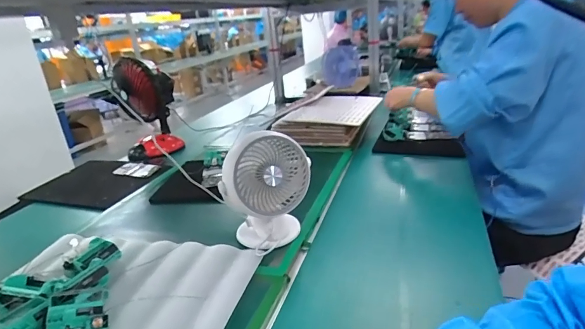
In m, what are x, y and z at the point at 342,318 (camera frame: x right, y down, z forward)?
(0.147, 0.447, 1.103)

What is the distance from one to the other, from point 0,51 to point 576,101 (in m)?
1.936

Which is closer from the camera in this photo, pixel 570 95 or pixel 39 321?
pixel 39 321

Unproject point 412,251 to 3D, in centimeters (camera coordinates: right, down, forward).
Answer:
(35.4, 25.5, 111.8)

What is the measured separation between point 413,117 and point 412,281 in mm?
547

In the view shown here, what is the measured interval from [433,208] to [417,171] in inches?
4.63

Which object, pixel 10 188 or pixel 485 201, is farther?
pixel 10 188

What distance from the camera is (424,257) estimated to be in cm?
111.6

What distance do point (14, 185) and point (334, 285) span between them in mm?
1504

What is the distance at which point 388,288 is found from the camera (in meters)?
1.122

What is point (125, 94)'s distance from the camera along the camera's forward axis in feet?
3.956

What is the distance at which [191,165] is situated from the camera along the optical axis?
111.5 cm

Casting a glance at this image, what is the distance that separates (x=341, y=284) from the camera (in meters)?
1.116

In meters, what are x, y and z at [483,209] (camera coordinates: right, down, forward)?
(0.531, 0.126, 1.058)

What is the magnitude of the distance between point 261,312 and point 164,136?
0.930m

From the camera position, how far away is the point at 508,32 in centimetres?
89.1

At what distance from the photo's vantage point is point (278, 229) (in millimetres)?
665

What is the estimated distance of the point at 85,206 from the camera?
951mm

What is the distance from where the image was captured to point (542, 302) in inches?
13.41

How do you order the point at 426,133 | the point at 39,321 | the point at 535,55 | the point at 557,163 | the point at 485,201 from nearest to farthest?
the point at 39,321 → the point at 535,55 → the point at 557,163 → the point at 485,201 → the point at 426,133

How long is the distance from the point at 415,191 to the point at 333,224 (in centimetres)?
25.4

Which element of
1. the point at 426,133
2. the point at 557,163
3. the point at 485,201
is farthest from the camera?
the point at 426,133

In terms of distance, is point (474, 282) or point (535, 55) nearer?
point (535, 55)
